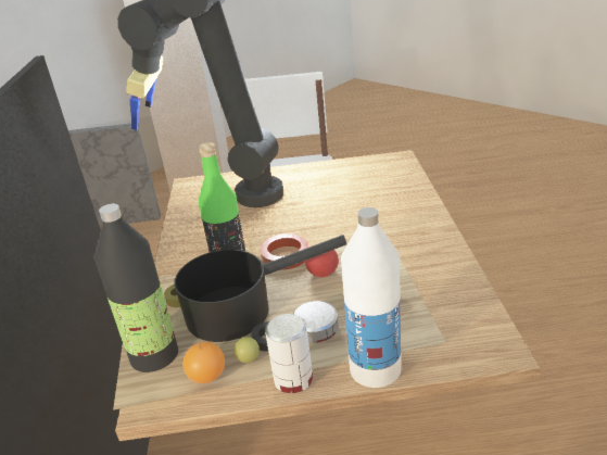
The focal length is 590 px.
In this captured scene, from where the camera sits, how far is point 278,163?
272.4 cm

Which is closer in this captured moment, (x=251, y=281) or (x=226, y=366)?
(x=226, y=366)

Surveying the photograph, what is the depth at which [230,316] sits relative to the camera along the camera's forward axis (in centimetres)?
108.4

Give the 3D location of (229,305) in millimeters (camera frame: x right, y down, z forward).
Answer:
(-132, 140, 1070)

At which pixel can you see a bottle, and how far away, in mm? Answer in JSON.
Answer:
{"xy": [371, 303], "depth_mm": 885}

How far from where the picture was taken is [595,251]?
267.8 cm

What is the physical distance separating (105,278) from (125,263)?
0.049 metres

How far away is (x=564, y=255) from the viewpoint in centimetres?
267.4

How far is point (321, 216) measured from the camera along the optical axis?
146.5 cm

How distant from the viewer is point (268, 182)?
60.63 inches

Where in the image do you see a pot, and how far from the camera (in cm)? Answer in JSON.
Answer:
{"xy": [231, 281], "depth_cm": 124.1}

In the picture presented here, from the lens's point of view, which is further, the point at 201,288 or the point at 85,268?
the point at 85,268

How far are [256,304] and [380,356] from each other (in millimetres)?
276

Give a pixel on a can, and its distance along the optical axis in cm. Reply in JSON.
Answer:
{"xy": [289, 353], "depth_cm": 93.5}

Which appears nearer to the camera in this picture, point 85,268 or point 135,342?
point 135,342

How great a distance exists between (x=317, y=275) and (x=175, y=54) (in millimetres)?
1879

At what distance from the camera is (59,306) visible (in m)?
1.430

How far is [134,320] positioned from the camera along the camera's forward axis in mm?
1003

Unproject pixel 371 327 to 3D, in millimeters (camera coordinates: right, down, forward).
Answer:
(105, 154, 910)

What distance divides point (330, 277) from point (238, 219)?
0.227m
